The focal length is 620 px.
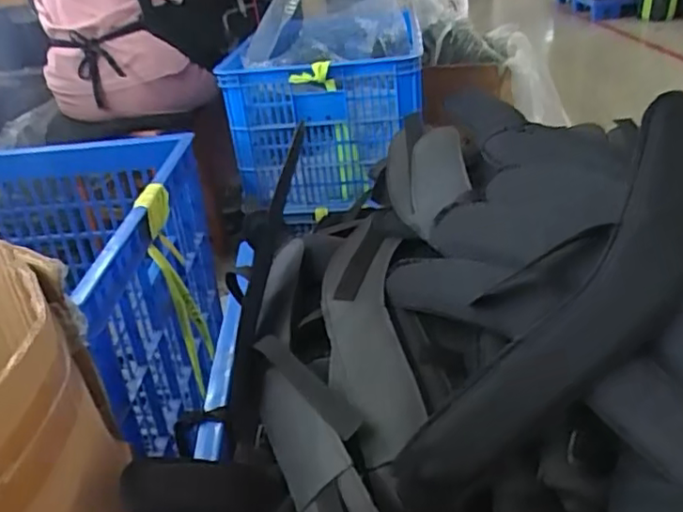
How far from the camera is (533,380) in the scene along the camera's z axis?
1.754 ft

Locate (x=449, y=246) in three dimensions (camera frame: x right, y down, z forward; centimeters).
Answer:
(12.1, -1.1, 69.5)

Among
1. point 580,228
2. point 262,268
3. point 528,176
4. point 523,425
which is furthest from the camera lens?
point 262,268

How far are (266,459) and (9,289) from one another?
31.3 centimetres

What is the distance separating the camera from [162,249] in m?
1.032

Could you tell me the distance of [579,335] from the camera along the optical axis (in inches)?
21.30

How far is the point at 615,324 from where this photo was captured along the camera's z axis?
0.541 metres

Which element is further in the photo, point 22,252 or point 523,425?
point 22,252

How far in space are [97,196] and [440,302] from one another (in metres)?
0.925

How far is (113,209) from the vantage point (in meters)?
1.334

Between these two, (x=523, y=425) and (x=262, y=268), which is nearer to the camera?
(x=523, y=425)

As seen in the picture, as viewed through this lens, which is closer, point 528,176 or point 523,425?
point 523,425

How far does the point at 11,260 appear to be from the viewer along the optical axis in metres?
0.599

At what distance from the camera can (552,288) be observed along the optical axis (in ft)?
1.902

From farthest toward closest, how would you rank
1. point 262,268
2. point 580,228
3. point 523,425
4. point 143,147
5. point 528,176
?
1. point 143,147
2. point 262,268
3. point 528,176
4. point 580,228
5. point 523,425

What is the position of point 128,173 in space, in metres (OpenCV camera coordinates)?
(-0.429, -0.167, 1.259)

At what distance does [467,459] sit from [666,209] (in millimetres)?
288

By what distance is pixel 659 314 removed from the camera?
53.7cm

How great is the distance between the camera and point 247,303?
80.9cm

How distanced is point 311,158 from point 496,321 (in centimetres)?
76.7

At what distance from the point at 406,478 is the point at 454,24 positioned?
63.25 inches

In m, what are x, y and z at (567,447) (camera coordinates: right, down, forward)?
(0.195, 0.164, 0.536)

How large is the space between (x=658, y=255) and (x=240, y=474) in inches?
17.25
